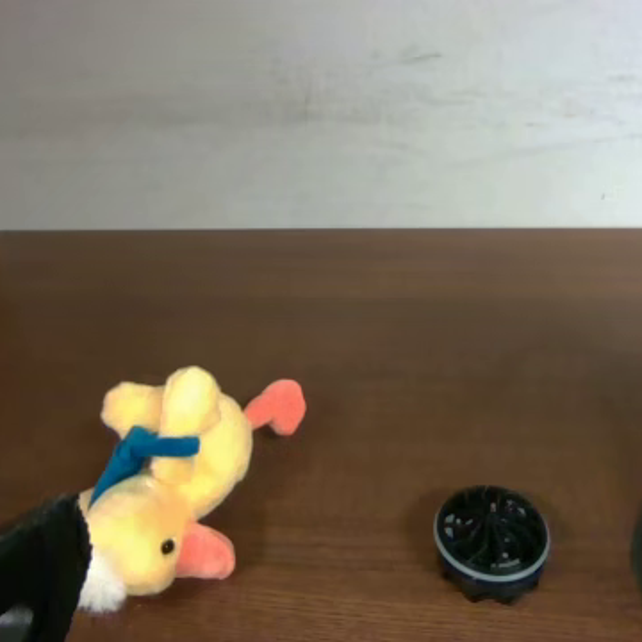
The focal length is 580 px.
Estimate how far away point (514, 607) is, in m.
0.257
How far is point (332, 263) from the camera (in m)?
0.563
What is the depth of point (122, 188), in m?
0.644
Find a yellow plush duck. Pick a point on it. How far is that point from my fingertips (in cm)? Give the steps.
Where the fingertips would meet: pixel (359, 527), depth ~ 9.5 cm
Yellow plush duck: pixel (181, 425), depth ~ 27.6 cm
Forward = object depth - fingertip depth = 27.6 - 9.5 = 18.1 cm
Right of the fingertips ~ -8.7 cm
Down from the fingertips ~ 1.5 cm
Distance = sqrt(forward**2 + right**2 + down**2) = sqrt(18.1**2 + (-8.7)**2 + 1.5**2) = 20.1 cm
